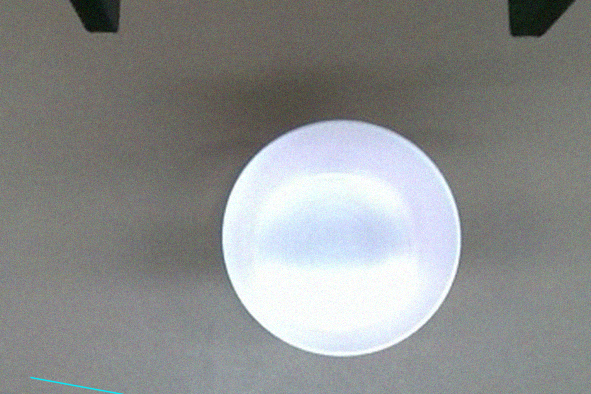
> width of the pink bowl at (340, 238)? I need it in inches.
4.7 in.
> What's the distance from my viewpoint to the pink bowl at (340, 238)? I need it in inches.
14.7 in.
